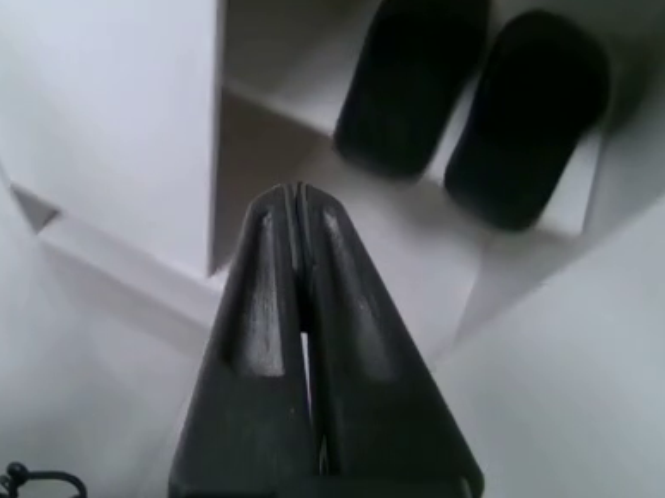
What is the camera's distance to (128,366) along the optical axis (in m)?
0.651

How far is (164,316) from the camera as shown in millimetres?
673

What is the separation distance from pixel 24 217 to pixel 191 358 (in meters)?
0.298

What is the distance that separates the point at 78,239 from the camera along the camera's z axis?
27.98 inches

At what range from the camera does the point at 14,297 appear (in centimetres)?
66.4

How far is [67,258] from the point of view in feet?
2.321

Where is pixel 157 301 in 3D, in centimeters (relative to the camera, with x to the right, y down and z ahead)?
(-21.6, 6.5, 67.1)

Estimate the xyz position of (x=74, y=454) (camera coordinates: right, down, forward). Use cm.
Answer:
(-29.2, 23.4, 60.8)

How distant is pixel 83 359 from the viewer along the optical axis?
651 millimetres

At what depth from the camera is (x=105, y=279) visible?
687 mm

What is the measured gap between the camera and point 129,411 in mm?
636
